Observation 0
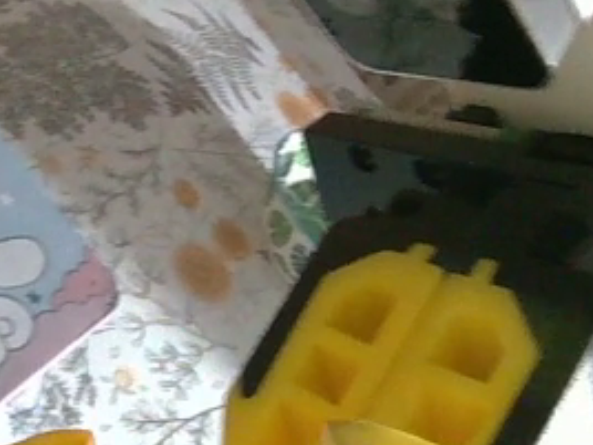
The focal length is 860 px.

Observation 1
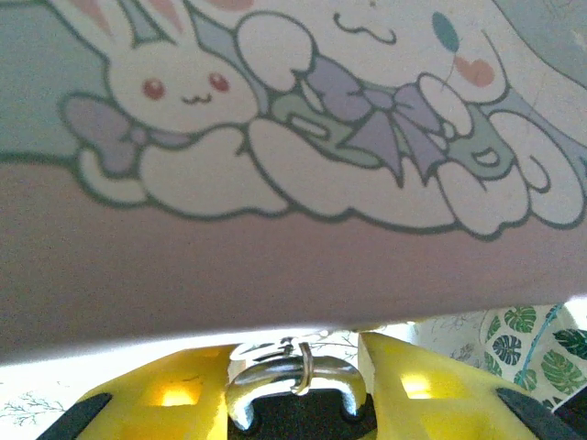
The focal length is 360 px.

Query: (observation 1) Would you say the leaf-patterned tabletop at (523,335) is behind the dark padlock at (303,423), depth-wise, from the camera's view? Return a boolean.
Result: True
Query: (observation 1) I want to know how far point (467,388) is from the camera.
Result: 6.4 cm.
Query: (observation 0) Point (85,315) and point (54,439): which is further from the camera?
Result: Point (85,315).
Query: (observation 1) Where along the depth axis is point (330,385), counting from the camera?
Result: 7.6 cm.
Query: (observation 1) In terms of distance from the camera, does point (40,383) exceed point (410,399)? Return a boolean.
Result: True
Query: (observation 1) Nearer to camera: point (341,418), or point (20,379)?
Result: Point (341,418).
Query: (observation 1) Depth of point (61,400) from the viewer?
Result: 15.8 cm.
